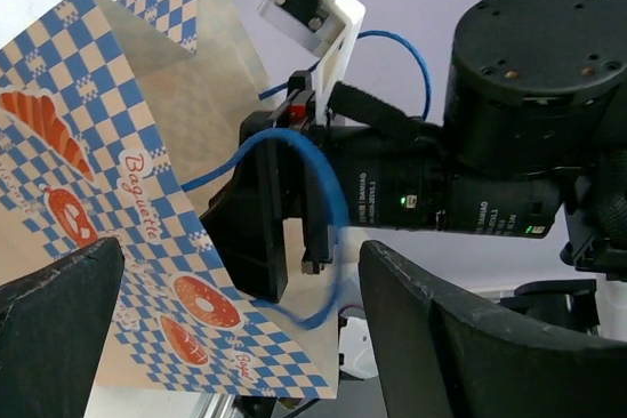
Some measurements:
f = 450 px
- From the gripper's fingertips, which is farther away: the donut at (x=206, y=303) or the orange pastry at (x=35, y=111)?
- The orange pastry.
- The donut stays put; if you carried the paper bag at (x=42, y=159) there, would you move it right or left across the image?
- Right.
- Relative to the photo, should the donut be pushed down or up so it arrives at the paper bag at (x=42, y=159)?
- Up.
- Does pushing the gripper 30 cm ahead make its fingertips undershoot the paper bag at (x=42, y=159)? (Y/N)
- N.
